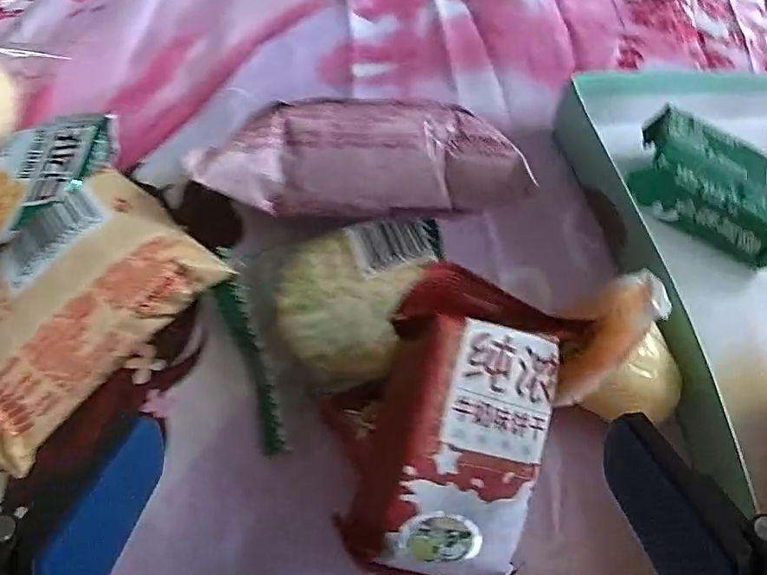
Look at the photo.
The orange-striped bag near (87, 336) is the destination. Which way should the red biscuit pack be pushed: left or right?
A. right B. left
B
Which horizontal direction does the orange-striped bag near (87, 336) take toward the pink floral cloth near (381, 17) in this image, right or left?
A. right B. left
A
Depth from the camera, the pink floral cloth near (381, 17) as reference: is the orange-striped bag near (87, 336) closer or farther?
A. closer B. farther
A
In this photo, with respect to the orange-striped bag near (87, 336), does the pink packet appear left or right?
A. right B. left
A
Against the pink floral cloth near (381, 17), is the pink packet down or up in the picture?
A. down B. up
A
Looking at the frame, which way is the red biscuit pack from the orange-striped bag near (87, 336), up or down?
A. up B. down
B
